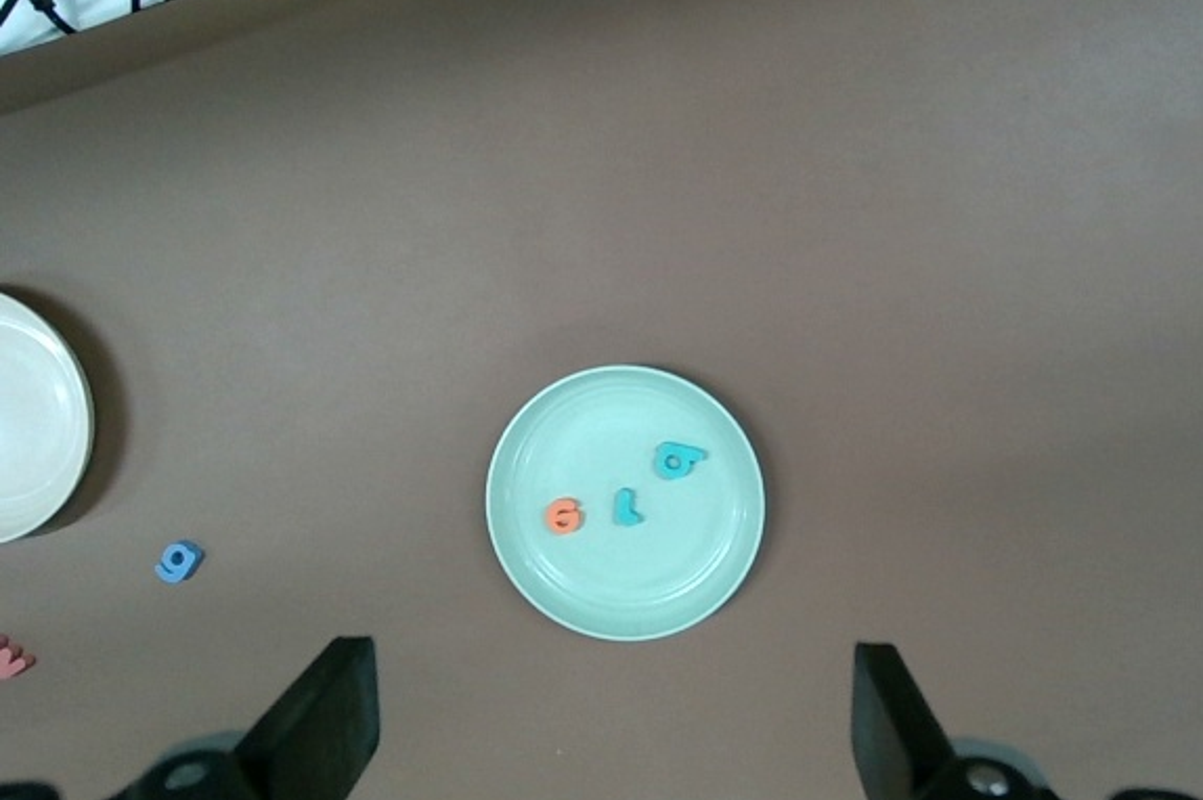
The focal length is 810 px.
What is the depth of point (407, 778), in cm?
63.1
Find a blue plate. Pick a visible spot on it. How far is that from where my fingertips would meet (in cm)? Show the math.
Where the fingertips would meet: pixel (622, 660), depth ≈ 16.4 cm
Blue plate: pixel (663, 549), depth ≈ 59.6 cm
Forward = object depth - fingertip depth = 59.6 - 16.4 = 43.2 cm
Right of the fingertips ≈ 0.2 cm
Down from the fingertips ≈ 7.5 cm
Straight-line distance = √(forward² + right² + down²) = √(43.2² + 0.2² + 7.5²) = 43.8 cm
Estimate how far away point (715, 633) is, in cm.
60.2
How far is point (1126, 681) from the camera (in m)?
0.58
